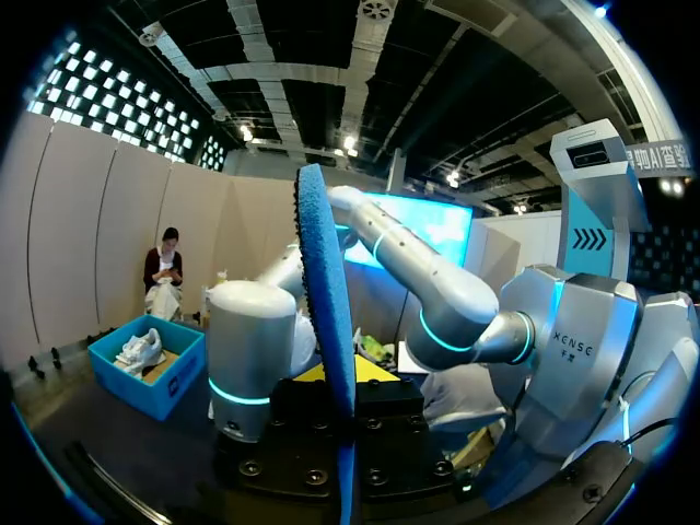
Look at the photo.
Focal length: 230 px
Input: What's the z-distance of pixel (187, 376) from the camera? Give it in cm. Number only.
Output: 56.1
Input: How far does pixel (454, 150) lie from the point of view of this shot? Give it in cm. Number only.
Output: 510.4
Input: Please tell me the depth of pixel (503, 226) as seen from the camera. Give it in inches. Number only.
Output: 110.8
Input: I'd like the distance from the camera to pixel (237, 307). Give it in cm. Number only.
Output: 19.0
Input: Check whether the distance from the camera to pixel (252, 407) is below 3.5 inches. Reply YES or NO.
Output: NO.
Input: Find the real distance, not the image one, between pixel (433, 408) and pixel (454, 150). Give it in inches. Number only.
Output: 242.8
